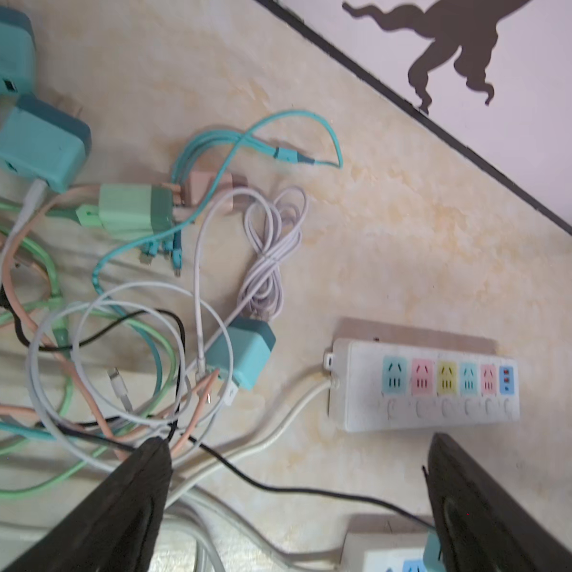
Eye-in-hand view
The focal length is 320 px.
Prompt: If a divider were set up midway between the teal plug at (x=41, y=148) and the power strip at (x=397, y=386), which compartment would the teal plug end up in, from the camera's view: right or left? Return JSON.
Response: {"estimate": "left"}

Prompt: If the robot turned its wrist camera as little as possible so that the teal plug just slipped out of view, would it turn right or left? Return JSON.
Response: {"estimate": "right"}

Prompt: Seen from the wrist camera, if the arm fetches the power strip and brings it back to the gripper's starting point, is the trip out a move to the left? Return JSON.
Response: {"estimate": "no"}

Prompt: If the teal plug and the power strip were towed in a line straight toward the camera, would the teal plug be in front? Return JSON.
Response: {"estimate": "yes"}

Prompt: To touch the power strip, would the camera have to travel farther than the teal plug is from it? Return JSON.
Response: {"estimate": "yes"}

